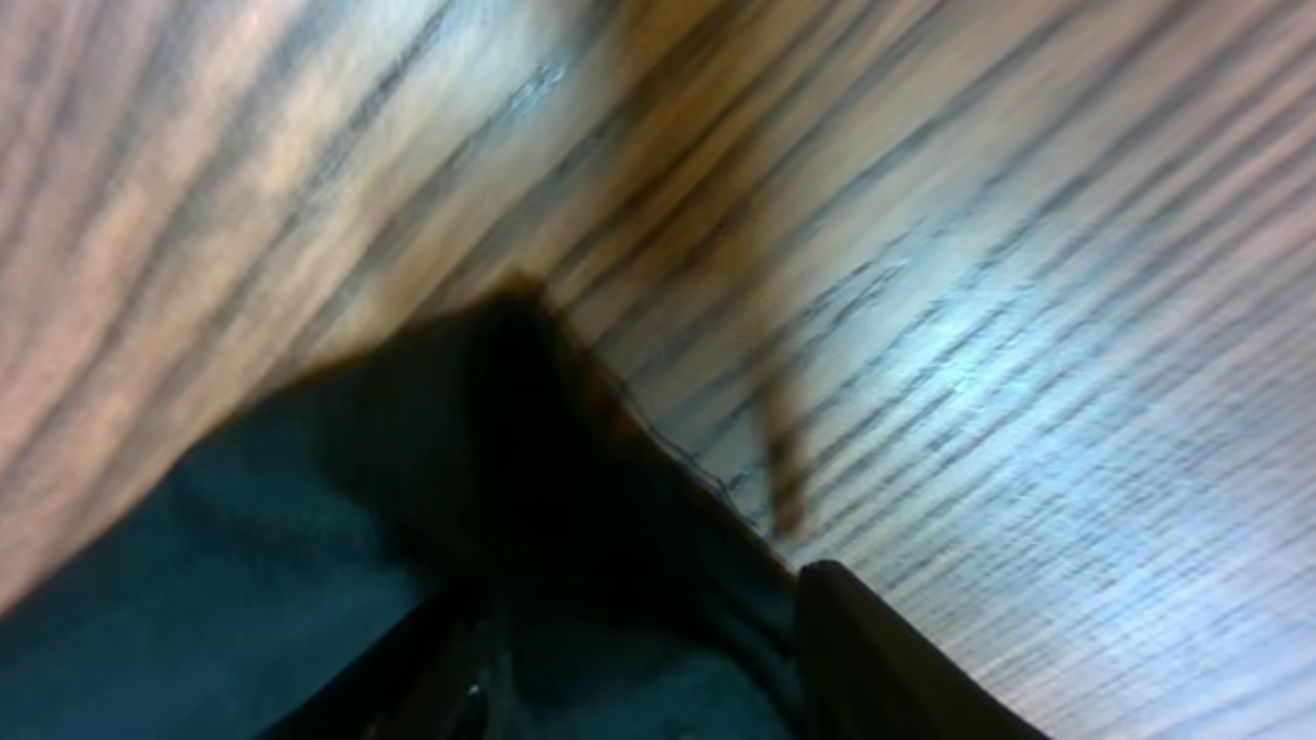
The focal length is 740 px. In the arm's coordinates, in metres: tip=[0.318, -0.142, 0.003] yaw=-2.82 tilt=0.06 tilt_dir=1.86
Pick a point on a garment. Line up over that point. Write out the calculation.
Garment: at (426, 558)
Spot straight below the gripper: (650, 550)
Offset right in the picture ≈ -0.031 m
Offset up in the picture ≈ -0.002 m
Picture right, in the arm's axes = (cos(yaw), sin(yaw)) = (cos(-2.82), sin(-2.82)) = (-0.949, -0.316)
Picture up, in the arm's axes = (-sin(yaw), cos(yaw)) = (0.316, -0.949)
Move = offset right · picture right + offset up · picture up = -0.031 · (-0.949, -0.316) + (-0.002) · (0.316, -0.949) = (0.029, 0.012) m
Target = tip + move = (0.318, -0.142) + (0.029, 0.012) = (0.347, -0.130) m
Distance to move = √(0.029² + 0.012²) = 0.031 m
Lined up before the move (within 0.02 m)? 0.031 ≥ 0.02, so no
